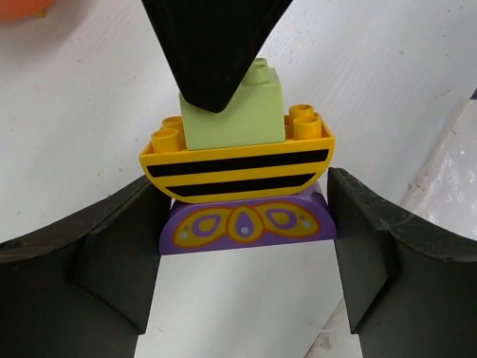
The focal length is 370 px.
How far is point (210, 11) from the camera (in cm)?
8.8
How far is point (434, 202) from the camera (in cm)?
31.2
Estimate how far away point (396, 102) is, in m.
0.330
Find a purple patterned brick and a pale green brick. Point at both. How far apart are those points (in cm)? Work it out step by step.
Purple patterned brick: at (299, 217), depth ≈ 12.8 cm
Pale green brick: at (250, 121), depth ≈ 11.6 cm
Gap in the image plane ≈ 3.7 cm
Depth gap = 12.8 - 11.6 = 1.2 cm
Straight-line distance = sqrt(gap in the image plane^2 + depth gap^2) = sqrt(3.7^2 + 1.2^2) = 3.9 cm
